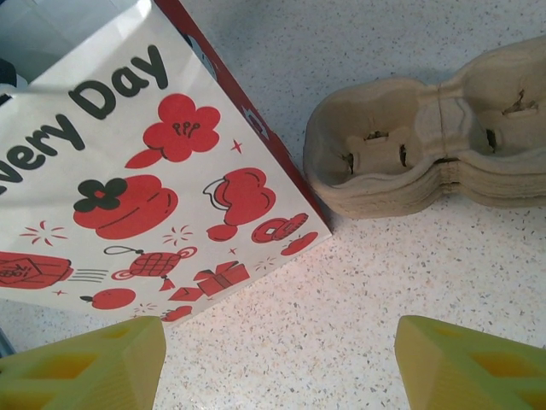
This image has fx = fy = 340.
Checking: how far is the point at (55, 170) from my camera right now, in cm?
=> It's roughly 16 cm from the lens.
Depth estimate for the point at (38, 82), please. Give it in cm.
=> Maybe 13 cm.
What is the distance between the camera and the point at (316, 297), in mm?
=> Maybe 320 mm.
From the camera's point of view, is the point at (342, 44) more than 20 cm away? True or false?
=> True.
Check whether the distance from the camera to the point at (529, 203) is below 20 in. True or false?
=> True.
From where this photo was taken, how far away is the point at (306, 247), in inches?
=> That's 13 in.
